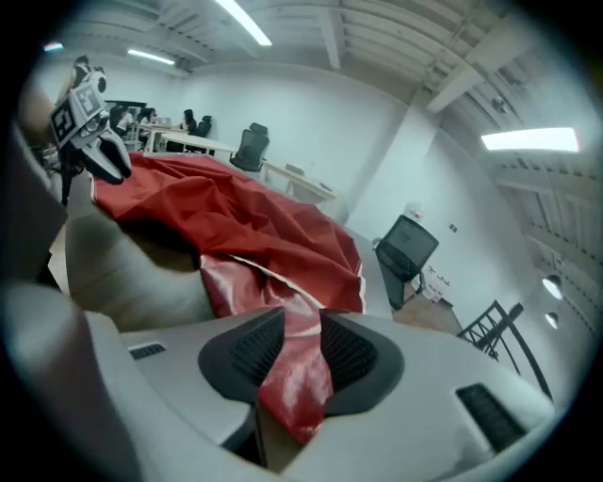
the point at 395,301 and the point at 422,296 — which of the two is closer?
the point at 395,301

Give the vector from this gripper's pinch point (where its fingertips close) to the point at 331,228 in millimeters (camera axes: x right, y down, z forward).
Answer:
(76, -77, 227)

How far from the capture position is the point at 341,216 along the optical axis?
2.522m

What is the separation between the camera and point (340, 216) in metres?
2.528

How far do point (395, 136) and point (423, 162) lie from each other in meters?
0.676

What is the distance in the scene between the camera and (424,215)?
1883 millimetres

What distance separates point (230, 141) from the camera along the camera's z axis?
2.538 meters

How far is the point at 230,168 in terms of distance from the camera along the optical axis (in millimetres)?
684

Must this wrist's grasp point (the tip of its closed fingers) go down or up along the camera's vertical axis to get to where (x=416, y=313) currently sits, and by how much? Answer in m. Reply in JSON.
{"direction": "down", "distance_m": 1.095}

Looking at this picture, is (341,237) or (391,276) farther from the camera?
(391,276)

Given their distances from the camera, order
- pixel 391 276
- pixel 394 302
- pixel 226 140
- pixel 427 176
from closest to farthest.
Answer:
pixel 394 302
pixel 391 276
pixel 427 176
pixel 226 140

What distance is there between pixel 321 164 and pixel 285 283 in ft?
8.093

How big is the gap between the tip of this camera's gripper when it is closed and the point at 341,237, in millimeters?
307

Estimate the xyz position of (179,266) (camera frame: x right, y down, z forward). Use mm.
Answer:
(-195, 45, 183)

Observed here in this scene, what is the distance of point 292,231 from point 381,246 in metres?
1.277

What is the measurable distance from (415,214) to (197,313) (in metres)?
2.641

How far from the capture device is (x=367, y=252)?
0.555 metres

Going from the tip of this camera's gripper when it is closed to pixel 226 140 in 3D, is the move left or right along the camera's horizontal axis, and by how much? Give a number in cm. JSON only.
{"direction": "left", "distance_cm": 165.1}

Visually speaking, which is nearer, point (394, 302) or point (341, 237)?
point (341, 237)

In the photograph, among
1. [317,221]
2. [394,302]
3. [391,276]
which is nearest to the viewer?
[317,221]

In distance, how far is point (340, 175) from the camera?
224.7 cm

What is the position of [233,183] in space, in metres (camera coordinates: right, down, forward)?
(-0.186, -0.149, 0.348)

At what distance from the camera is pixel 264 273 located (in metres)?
0.242

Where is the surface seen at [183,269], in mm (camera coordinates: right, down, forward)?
(-187, 49, 183)

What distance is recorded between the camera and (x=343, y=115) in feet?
5.950

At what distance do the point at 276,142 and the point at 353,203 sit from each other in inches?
71.02

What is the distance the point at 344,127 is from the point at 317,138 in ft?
1.598
